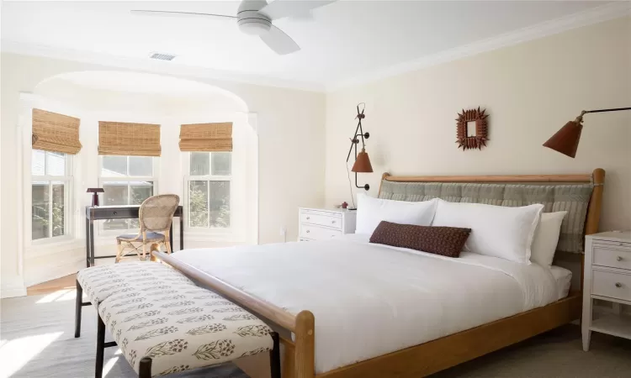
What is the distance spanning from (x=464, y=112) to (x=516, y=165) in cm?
65

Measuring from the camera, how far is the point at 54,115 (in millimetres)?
4906

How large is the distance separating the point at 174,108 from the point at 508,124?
4.04 meters

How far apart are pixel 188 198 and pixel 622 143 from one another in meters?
4.67

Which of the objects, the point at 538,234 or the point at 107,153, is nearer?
the point at 538,234

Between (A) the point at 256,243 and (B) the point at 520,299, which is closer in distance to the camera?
(B) the point at 520,299

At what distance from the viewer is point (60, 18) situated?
3297mm

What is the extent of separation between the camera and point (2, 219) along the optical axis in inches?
153

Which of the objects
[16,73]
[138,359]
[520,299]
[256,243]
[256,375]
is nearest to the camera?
[138,359]

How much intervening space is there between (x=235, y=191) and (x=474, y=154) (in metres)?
3.12

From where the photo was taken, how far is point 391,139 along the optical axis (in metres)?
4.66

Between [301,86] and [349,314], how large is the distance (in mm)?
3853

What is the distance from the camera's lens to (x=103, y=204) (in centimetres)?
556

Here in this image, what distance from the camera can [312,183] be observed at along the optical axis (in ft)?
18.1

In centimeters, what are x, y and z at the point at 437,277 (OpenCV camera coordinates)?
(64, 47, 242)

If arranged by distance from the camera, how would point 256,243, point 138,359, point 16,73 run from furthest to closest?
point 256,243 > point 16,73 > point 138,359

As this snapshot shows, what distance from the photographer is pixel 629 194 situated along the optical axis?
2.98 meters

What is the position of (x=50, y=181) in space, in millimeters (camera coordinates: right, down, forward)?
(-2874, -87, 4969)

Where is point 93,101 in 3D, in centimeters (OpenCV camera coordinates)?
(-262, -104, 543)

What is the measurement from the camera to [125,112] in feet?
18.4

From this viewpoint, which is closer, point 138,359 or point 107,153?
point 138,359

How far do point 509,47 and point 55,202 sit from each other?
4825 mm

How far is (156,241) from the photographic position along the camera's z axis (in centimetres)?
491
